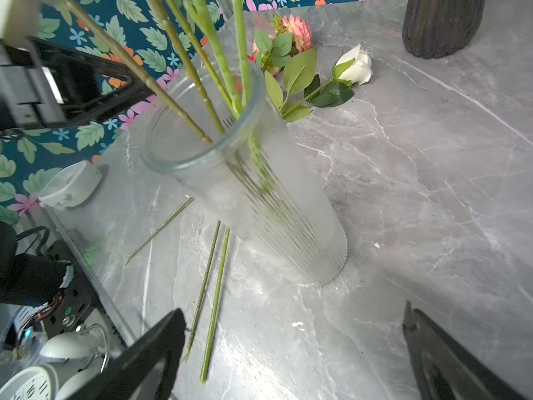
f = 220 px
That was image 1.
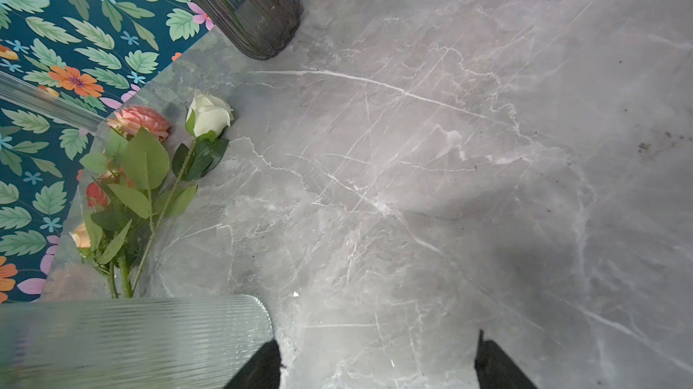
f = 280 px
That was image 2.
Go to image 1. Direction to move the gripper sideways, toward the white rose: right.
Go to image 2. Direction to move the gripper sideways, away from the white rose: right.
